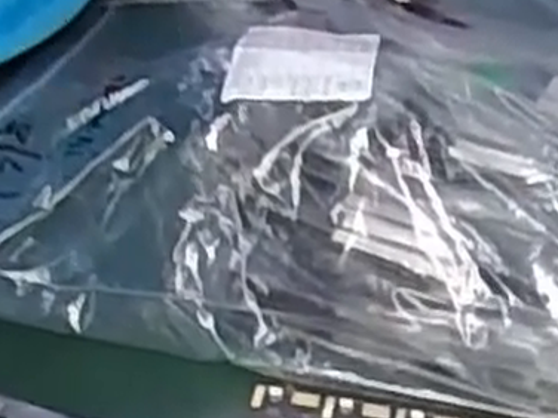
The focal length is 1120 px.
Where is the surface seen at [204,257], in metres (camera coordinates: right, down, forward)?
(-0.023, 0.015, 0.365)

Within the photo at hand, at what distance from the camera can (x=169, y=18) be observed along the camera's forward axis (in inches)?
21.64

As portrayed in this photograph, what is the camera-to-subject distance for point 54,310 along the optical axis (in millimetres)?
371

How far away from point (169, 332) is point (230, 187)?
0.050m

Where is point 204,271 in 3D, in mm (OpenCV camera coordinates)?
(-23, 20, 368)

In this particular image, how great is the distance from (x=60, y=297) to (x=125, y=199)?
0.124 ft

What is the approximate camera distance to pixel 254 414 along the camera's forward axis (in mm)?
352

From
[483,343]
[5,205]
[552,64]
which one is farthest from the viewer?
[552,64]

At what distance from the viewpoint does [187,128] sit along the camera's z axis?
14.91 inches

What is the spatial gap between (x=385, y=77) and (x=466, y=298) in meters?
0.091

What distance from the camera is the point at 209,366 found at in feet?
1.183

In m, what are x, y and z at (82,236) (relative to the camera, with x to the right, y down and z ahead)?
(-0.063, 0.009, 0.379)

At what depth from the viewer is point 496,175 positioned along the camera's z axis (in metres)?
0.370

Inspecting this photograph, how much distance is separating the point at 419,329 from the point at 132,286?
93 mm

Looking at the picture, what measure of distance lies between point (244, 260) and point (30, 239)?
0.068 meters

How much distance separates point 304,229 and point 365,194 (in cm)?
2.3

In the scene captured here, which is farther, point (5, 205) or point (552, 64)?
point (552, 64)

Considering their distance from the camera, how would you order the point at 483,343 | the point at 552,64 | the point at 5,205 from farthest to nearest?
the point at 552,64 > the point at 5,205 > the point at 483,343

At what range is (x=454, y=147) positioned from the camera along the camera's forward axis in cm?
37.5

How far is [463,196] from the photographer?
1.206 feet

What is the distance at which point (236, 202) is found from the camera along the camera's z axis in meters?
0.367
